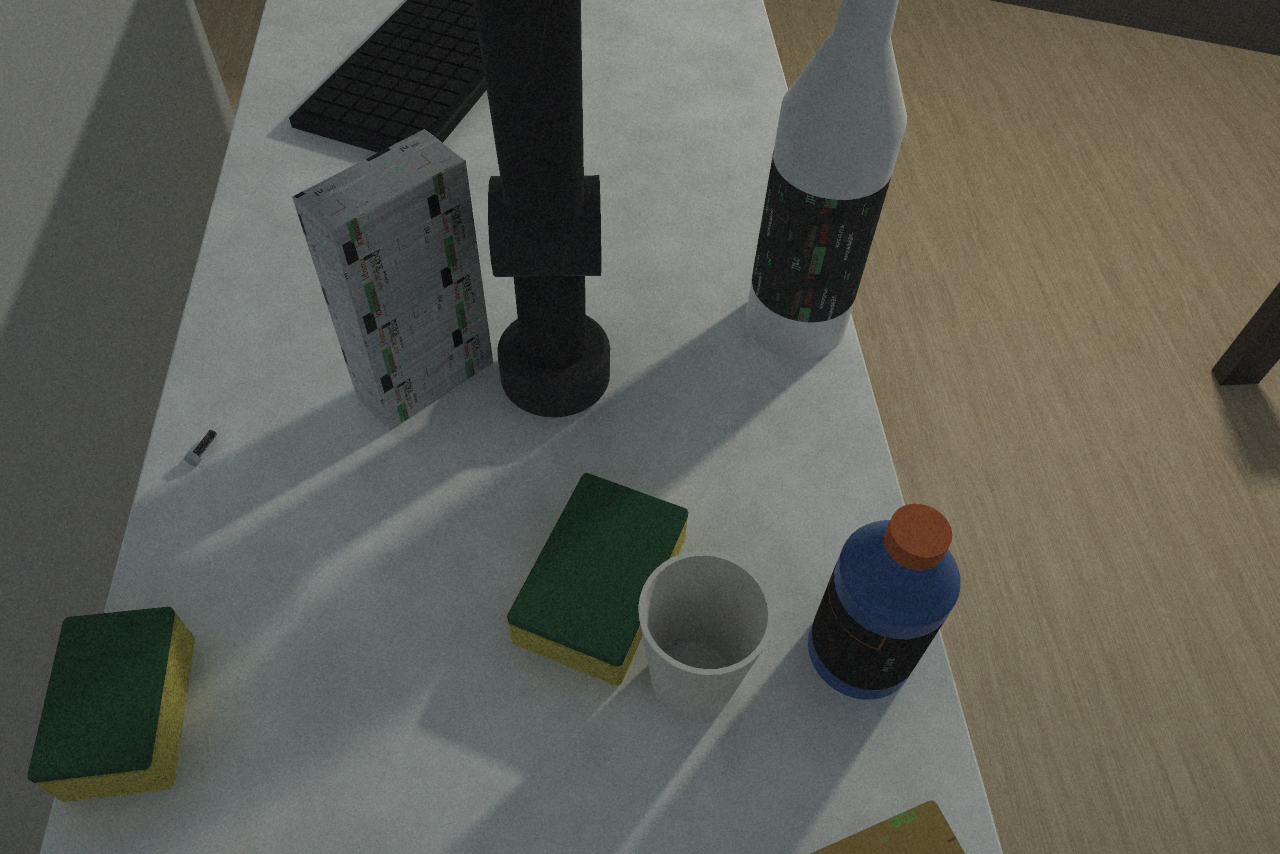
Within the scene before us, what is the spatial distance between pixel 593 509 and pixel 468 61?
506 millimetres

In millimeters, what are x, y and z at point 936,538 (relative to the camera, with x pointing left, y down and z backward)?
(-143, 54, -473)

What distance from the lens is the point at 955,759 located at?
550 mm

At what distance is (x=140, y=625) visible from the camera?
539 millimetres

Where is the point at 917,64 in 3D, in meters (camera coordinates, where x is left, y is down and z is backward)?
(-0.709, -0.927, -2.515)

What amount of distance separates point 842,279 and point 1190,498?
1390 mm

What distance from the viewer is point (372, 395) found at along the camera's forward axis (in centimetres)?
65.3

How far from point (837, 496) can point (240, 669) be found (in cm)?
38.3

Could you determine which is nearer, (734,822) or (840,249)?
(734,822)

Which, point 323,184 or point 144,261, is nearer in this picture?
point 323,184

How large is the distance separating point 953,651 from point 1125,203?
1.237m

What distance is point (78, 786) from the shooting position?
0.505 meters

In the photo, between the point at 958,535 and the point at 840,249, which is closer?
the point at 840,249

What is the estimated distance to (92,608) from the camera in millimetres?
1019

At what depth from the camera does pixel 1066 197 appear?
222.2 centimetres

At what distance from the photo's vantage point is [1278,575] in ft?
5.438

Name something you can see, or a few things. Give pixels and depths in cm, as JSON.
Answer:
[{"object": "bottle", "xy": [885, 603], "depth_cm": 48.9}]

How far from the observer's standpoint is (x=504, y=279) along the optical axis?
29.96 inches
